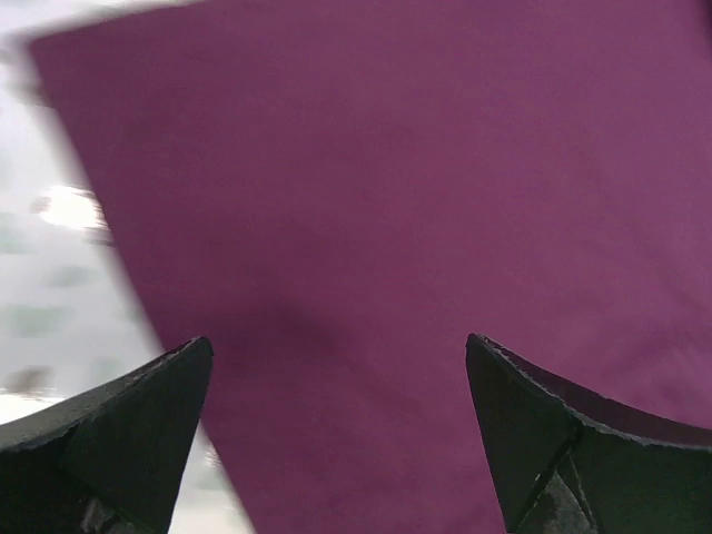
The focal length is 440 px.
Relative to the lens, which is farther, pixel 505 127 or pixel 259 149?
pixel 505 127

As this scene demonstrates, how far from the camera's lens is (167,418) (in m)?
0.11

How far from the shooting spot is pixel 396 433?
0.23 meters

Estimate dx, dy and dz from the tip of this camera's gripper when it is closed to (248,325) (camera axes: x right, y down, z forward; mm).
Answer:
(-47, 2, 60)

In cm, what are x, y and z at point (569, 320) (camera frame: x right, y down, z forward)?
(13.3, 3.3, 27.9)

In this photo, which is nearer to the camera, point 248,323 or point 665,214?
point 248,323

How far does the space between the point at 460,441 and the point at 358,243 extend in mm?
128

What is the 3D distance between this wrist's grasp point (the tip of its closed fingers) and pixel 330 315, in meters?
0.07

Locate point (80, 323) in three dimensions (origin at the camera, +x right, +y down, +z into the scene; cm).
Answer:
(-12.1, 2.2, 18.3)

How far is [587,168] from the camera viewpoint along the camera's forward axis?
0.948ft

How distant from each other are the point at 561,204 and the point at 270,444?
22.6 centimetres

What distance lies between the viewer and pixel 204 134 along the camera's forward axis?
0.20 metres

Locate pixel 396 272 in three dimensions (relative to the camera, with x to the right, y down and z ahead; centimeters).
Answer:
(1.8, 0.1, 23.7)

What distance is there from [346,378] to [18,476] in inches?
6.69

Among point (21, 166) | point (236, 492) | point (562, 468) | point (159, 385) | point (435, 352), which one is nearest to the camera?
point (562, 468)

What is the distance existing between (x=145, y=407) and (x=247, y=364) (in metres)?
0.11

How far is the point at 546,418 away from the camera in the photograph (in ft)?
0.29

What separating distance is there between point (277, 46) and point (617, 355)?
28.8 centimetres

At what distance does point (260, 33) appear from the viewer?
213mm

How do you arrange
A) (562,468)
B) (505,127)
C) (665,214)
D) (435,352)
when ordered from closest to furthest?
(562,468) → (435,352) → (505,127) → (665,214)

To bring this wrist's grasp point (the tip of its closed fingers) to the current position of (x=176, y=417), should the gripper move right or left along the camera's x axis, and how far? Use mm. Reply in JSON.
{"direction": "left", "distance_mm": 43}

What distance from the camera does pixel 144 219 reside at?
0.633 feet

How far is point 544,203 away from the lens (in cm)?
27.5

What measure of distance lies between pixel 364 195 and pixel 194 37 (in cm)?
11.0

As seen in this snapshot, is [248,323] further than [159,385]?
Yes

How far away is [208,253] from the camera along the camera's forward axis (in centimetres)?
20.2

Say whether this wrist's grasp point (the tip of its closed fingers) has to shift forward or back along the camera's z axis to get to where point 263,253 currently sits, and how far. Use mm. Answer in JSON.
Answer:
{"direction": "forward", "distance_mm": 63}
